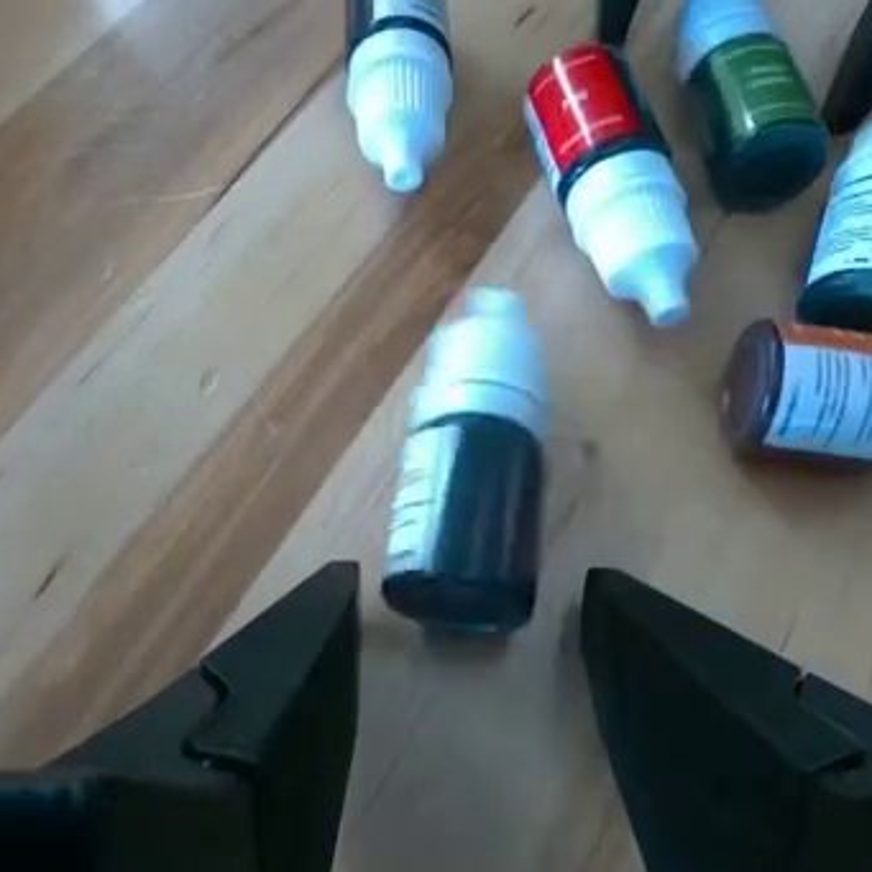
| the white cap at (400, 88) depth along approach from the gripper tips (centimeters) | 4.8 |
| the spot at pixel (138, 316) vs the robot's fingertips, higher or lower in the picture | higher |
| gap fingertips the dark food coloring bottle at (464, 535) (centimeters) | 1.6 |
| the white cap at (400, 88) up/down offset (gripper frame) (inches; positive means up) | 2.6 |
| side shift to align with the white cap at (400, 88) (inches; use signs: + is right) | -0.5 |
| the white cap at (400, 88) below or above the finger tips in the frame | above |
